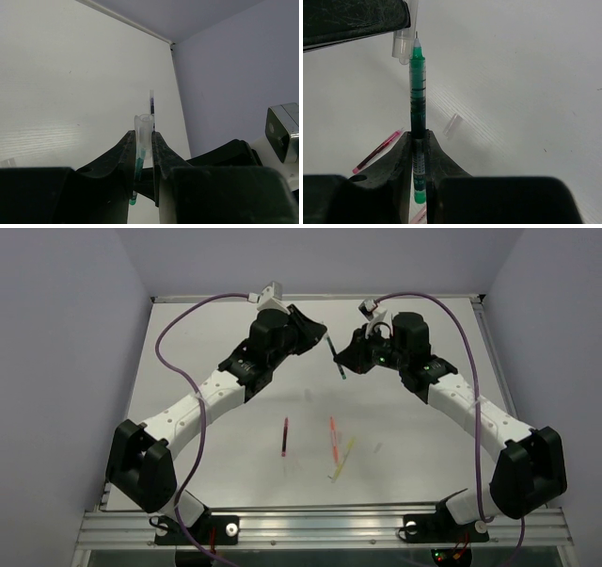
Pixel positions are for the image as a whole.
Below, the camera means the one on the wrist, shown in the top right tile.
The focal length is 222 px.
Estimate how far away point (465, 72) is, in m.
0.389
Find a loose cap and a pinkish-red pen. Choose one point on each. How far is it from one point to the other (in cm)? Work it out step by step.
Loose cap: pixel (452, 124), depth ≈ 36.7 cm
Pinkish-red pen: pixel (378, 151), depth ≈ 39.8 cm
Difference across the image ≈ 14.0 cm
Depth difference = 39.8 - 36.7 = 3.1 cm
Straight-line distance = √(difference across the image² + depth difference²) = √(14.0² + 3.1²) = 14.3 cm
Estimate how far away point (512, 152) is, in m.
0.323
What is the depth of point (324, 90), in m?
0.494
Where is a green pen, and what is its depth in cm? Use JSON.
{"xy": [417, 91], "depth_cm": 13.2}
